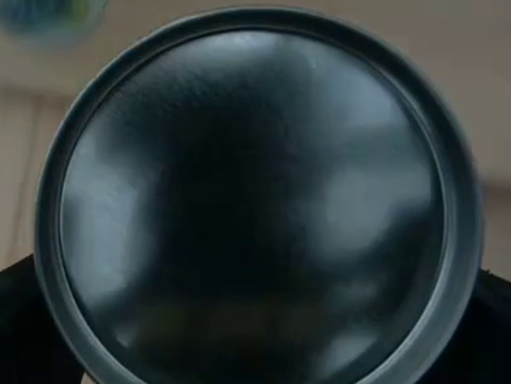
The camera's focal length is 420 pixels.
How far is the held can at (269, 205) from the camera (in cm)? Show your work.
True size ≈ 7.4 cm
Endpoints: (38, 205), (479, 205)
Apparent size = 479 − 38 = 441 px
Depth = focal length × true size ÷ apparent size = 420 × 7.4 ÷ 441 = 7.0 cm
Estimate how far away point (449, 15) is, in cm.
20.4
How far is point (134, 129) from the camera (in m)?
0.075
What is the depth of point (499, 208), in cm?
23.2
